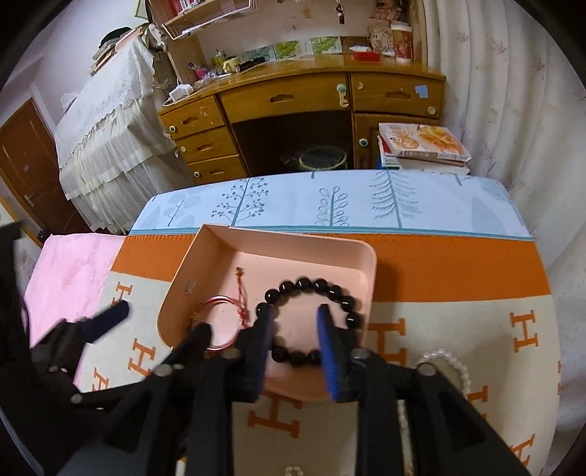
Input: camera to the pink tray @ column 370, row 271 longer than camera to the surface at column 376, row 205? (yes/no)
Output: no
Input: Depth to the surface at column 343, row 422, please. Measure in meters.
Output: 0.140 m, roughly.
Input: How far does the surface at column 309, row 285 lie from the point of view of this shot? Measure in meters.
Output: Looks like 0.204 m.
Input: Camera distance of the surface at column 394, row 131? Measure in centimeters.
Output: Its depth is about 52.5 cm.
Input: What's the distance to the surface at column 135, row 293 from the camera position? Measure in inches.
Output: The depth is 10.2 in.
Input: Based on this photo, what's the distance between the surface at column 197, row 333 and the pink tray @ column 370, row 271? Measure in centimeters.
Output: Around 13.7 cm, point to point.
